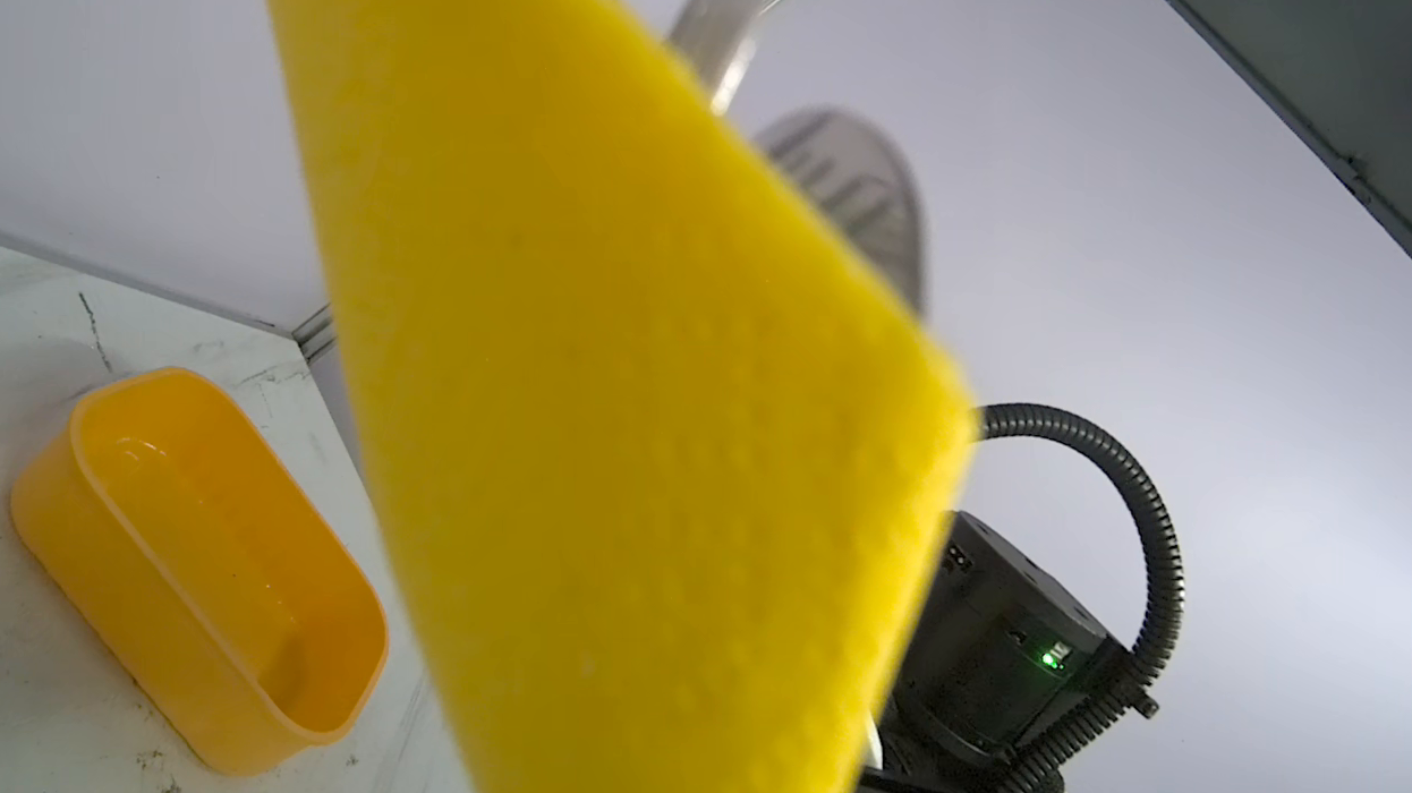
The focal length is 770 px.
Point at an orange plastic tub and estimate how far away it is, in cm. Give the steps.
Pixel: (169, 521)
Edges: (110, 649), (303, 494)
Apparent size = √((303 − 110)² + (649 − 494)²) = 248 px
Physical size ≈ 15.9 cm
Distance = focal length × physical size / apparent size = 770 × 15.9 / 248 = 49.4 cm
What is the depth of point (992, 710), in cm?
24.8
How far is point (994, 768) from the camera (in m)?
0.26
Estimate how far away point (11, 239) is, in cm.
57.3
